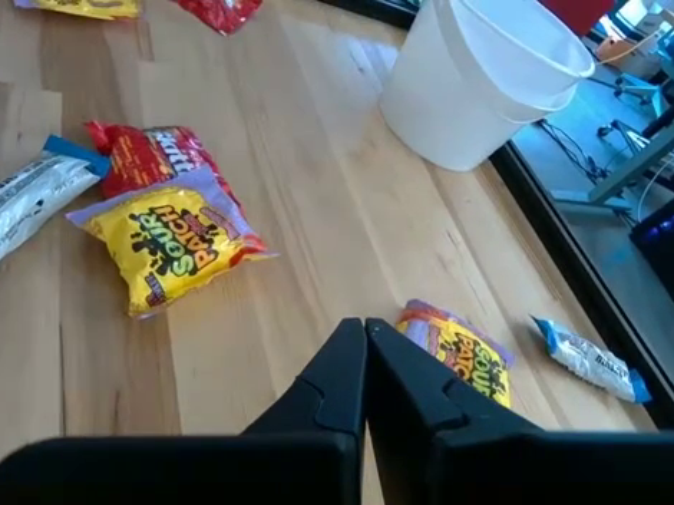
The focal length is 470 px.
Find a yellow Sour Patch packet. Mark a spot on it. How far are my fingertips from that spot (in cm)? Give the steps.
Where the fingertips would meet: at (370, 338), depth ≈ 10.9 cm
Yellow Sour Patch packet: at (174, 230), depth ≈ 21.5 cm
Forward = object depth − fingertip depth = 21.5 − 10.9 = 10.6 cm
Right of the fingertips ≈ -8.0 cm
Down from the fingertips ≈ -3.2 cm
Total distance = √(forward² + right² + down²) = √(10.6² + (-8.0)² + (-3.2)²) = 13.7 cm
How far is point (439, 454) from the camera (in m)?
0.056
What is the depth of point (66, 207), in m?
0.223
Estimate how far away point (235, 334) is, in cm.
22.4
